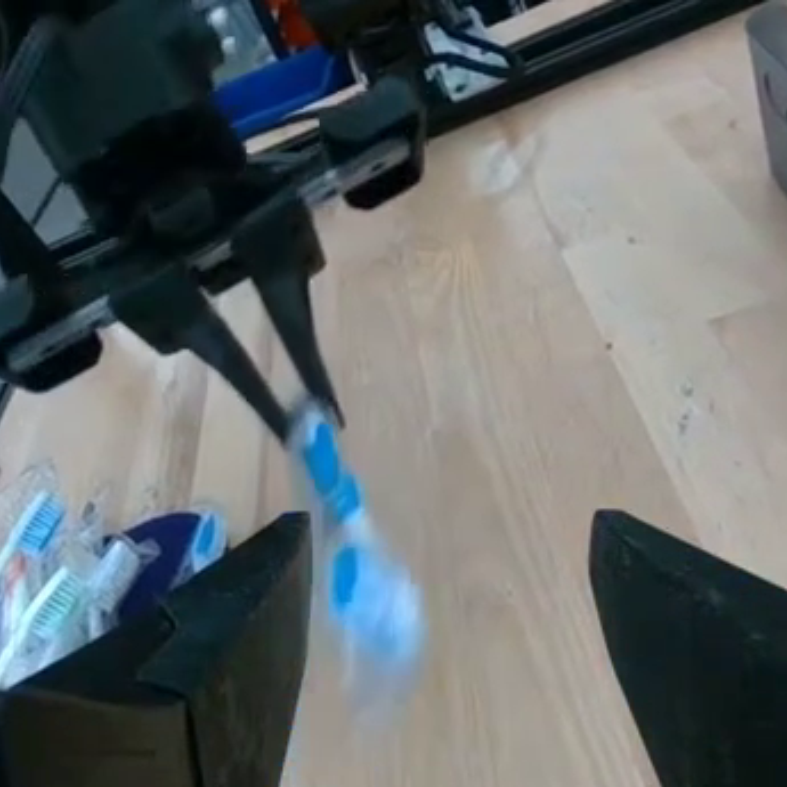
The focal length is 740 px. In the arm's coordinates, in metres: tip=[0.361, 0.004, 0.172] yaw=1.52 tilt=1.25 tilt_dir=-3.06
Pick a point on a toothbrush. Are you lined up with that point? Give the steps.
Toothbrush: at (37, 525)
Spot straight below the gripper: below the image
Offset right in the image ≈ -0.230 m
Offset up in the image ≈ 0.162 m
Image right, in the arm's axes = (cos(yaw), sin(yaw)) = (cos(1.52), sin(1.52)) = (0.051, 0.999)
Image up, in the arm's axes = (-sin(yaw), cos(yaw)) = (-0.999, 0.051)
Move = offset right × image right + offset up × image up = -0.230 × (0.051, 0.999) + 0.162 × (-0.999, 0.051) = (-0.174, -0.222) m
Goal = tip + move = (0.361, 0.004) + (-0.174, -0.222) = (0.187, -0.218) m
Distance to move = √((-0.174)² + (-0.222)²) = 0.282 m
Lined up (within 0.02 m)? 0.282 ≥ 0.02, so no
